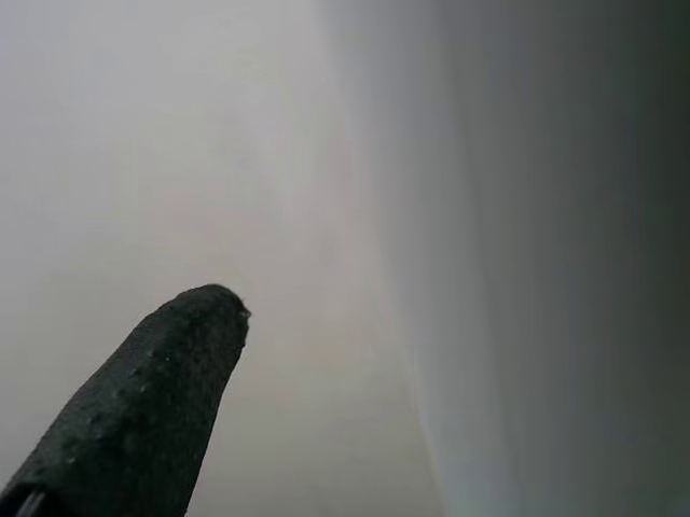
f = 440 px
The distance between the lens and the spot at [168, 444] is 0.065 m.
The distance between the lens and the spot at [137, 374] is 0.065 m.
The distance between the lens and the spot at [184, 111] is 0.296 m.
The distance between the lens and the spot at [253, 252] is 0.314 m.
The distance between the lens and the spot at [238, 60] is 0.282 m.
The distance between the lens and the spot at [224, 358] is 0.088 m.
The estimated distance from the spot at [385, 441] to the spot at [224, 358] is 0.303 m.
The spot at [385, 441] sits 0.357 m from the camera.
